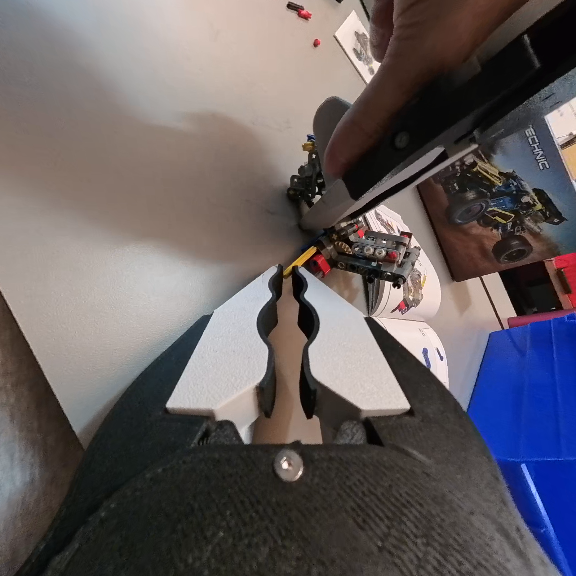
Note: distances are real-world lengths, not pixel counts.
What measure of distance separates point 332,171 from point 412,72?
50mm

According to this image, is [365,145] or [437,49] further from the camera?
[365,145]

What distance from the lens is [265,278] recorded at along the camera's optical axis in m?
0.118

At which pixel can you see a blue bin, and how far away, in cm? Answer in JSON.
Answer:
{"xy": [531, 396], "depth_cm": 25.8}

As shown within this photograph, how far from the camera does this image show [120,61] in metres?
0.135

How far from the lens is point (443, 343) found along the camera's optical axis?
29.7cm

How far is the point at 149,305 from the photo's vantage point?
11.2cm

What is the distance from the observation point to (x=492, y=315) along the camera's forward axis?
46.8 centimetres

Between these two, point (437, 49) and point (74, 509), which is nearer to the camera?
point (74, 509)

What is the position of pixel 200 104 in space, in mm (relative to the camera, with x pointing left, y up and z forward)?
(56, 118, 162)

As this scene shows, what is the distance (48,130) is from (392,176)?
150mm

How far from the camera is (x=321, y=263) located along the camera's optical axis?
0.554ft

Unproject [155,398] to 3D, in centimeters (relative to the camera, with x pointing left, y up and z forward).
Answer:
(3.5, -2.9, 6.6)

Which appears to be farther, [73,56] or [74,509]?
[73,56]

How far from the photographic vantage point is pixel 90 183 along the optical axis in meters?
0.110

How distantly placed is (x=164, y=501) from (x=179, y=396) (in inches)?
0.98

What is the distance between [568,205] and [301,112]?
1.031ft

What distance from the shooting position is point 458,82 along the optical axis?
8.2 cm
